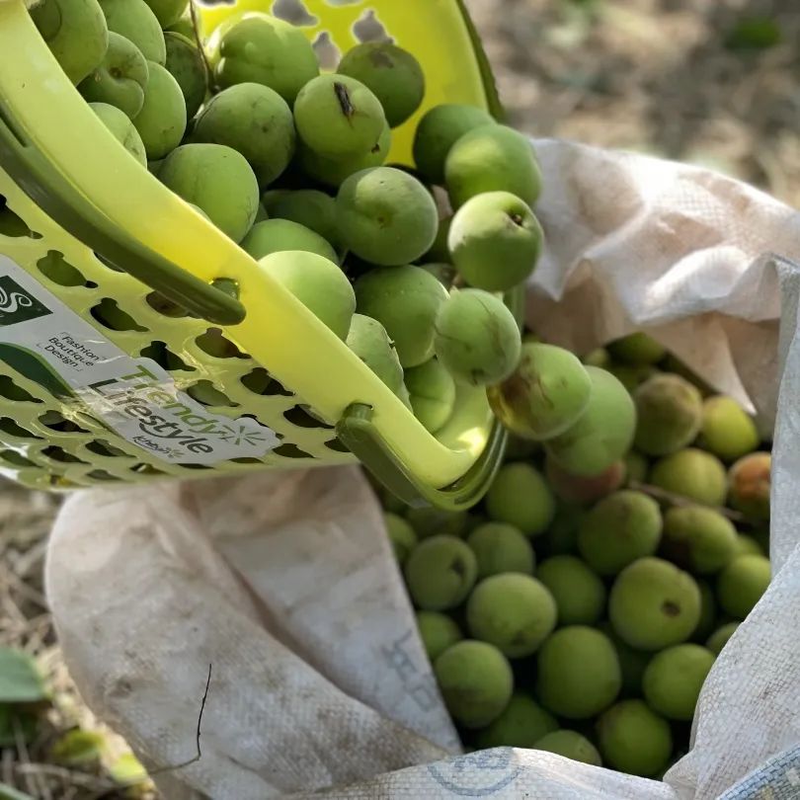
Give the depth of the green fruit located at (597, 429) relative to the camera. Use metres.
0.684 metres
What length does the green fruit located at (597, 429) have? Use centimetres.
4.1 centimetres
